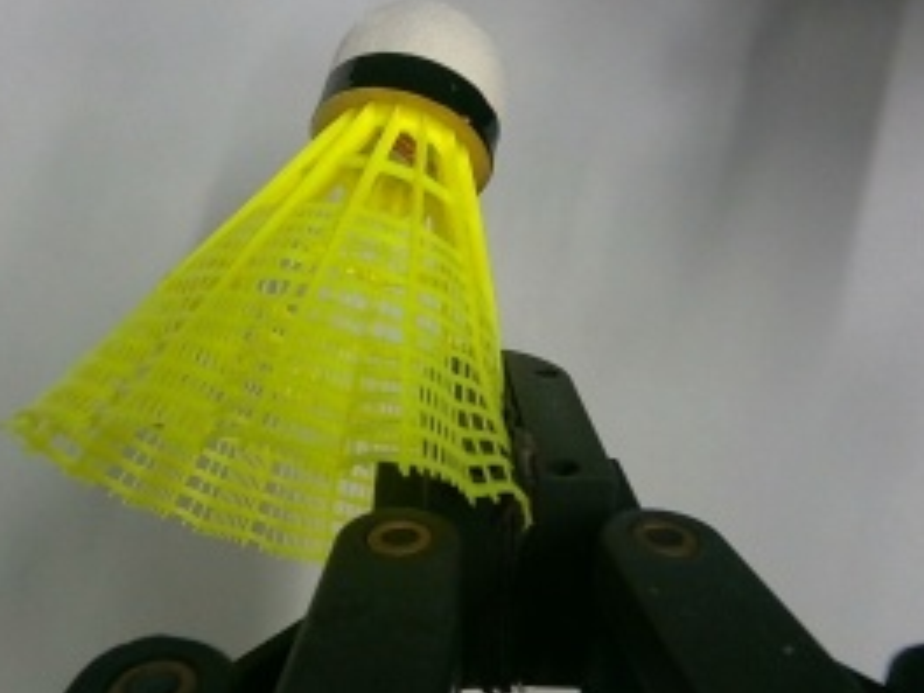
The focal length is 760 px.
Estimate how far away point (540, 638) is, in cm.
8.1
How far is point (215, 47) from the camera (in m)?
0.182
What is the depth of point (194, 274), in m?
0.080
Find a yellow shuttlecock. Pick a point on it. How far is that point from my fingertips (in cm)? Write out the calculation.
Where the fingertips would meet: pixel (481, 443), depth ≈ 11.4 cm
Yellow shuttlecock: pixel (295, 369), depth ≈ 7.8 cm
Ahead = object depth − fingertip depth = 7.8 − 11.4 = -3.6 cm
Right of the fingertips ≈ -2.2 cm
Down from the fingertips ≈ -1.0 cm
Straight-line distance = √(ahead² + right² + down²) = √((-3.6)² + (-2.2)² + (-1.0)²) = 4.3 cm
